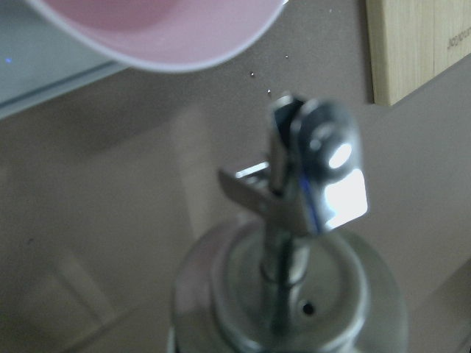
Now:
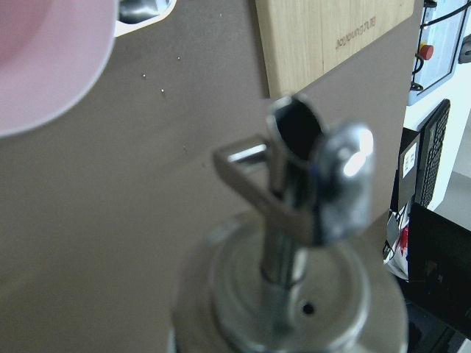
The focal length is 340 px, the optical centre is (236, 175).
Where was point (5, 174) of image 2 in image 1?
[117, 172]
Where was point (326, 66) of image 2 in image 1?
[437, 68]
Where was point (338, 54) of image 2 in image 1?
[450, 54]
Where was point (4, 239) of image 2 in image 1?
[109, 241]
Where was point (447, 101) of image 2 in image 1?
out of view
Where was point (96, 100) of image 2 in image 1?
[206, 98]
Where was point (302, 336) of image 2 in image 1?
moved
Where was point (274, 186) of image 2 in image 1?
on the gripper
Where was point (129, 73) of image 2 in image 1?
[239, 71]
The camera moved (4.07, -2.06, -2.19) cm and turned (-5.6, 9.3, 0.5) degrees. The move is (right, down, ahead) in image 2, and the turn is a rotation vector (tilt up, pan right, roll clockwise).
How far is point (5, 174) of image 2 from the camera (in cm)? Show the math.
Match in image 1: (117, 172)
Lens distortion: small
With the camera's turn undone = (117, 172) rotated by (5.6, -9.3, -0.5) degrees = (50, 138)
Parallax in x = 50 − 5 = 45 px
Pixels from centre = 50 − 236 = -186 px
Depth = (focal length × move right − pixels from centre × move ahead) / parallax = (340 × 4.07 − (-186) × (-2.19)) / 45 = (1383.8 − 407.34) / 45 = 976.46 / 45 = 21.7 cm
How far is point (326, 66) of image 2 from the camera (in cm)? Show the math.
Match in image 1: (437, 68)
Lens distortion: small
With the camera's turn undone = (437, 68) rotated by (5.6, -9.3, -0.5) degrees = (373, 39)
Parallax in x = 373 − 326 = 47 px
Pixels from centre = 373 − 236 = 137 px
Depth = (focal length × move right − pixels from centre × move ahead) / parallax = (340 × 4.07 − 137 × (-2.19)) / 47 = (1383.8 − (-300.03)) / 47 = 1683.83 / 47 = 35.8 cm
